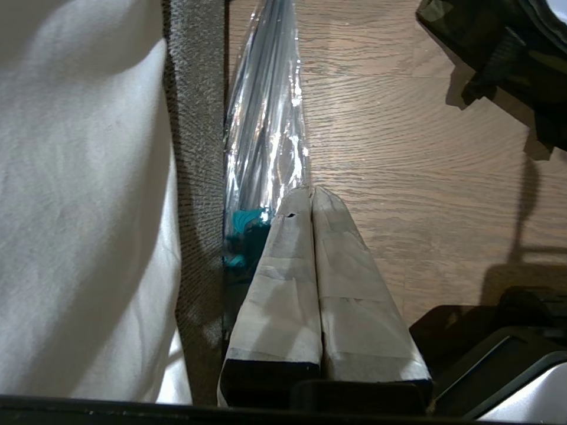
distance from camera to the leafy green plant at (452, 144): Not in frame
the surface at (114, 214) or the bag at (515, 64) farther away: The bag at (515, 64)
